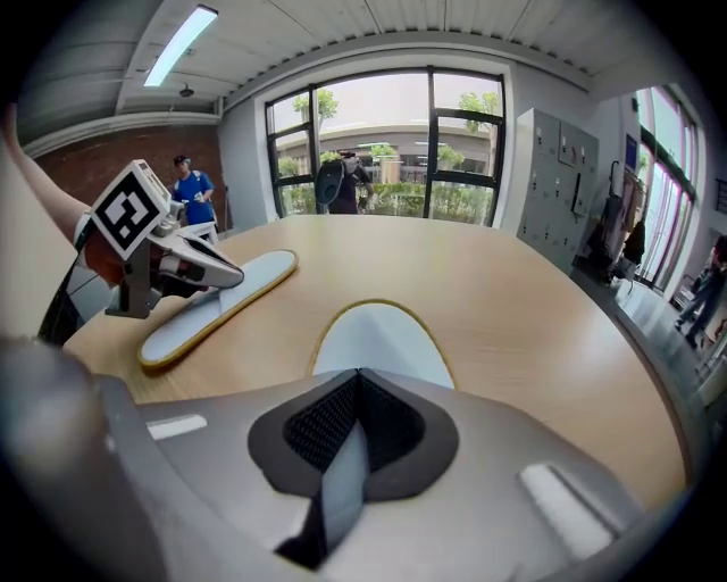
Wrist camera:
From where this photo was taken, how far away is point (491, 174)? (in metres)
1.59 meters
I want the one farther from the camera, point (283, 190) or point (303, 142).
point (283, 190)
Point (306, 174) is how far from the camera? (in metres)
2.29 meters
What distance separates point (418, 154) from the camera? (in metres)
1.79 meters
